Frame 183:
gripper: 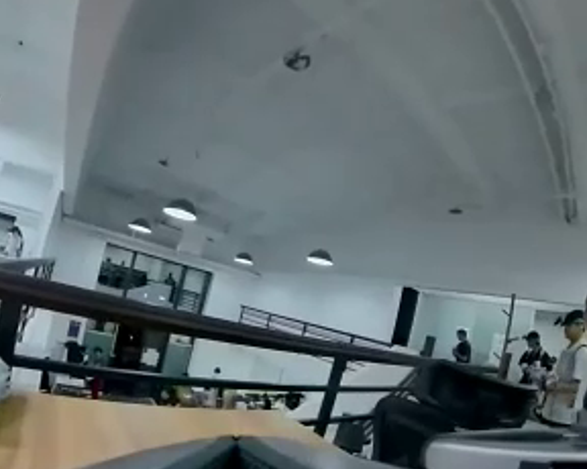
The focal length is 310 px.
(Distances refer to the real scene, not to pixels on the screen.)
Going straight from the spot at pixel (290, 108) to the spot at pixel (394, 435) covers 347 centimetres.
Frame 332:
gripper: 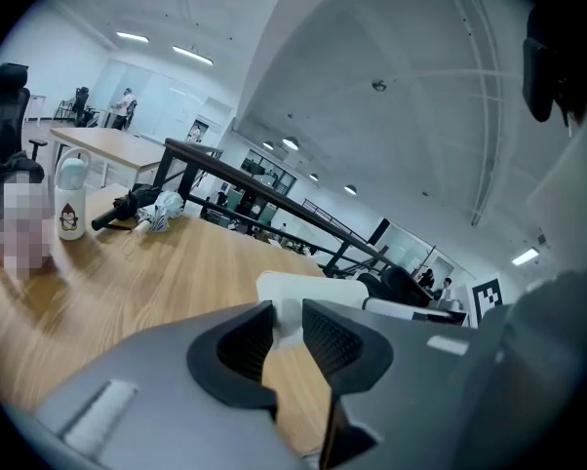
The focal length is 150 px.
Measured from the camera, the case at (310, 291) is 13 centimetres away.
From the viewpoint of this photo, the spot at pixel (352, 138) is 351 centimetres away.
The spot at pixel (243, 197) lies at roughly 679 centimetres from the camera.
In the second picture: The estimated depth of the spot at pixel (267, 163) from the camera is 603 centimetres.
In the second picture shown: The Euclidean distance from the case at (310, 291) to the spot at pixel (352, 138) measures 465 centimetres.
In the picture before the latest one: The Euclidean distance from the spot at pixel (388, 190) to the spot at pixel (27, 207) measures 567 centimetres.
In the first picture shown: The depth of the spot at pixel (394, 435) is 79 centimetres.
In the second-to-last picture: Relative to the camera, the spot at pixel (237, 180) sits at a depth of 530 centimetres.
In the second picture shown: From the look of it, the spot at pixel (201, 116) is 315 centimetres from the camera.
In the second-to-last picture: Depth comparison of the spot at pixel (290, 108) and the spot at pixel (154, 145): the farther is the spot at pixel (154, 145).
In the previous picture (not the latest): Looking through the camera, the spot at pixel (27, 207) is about 372 centimetres away.
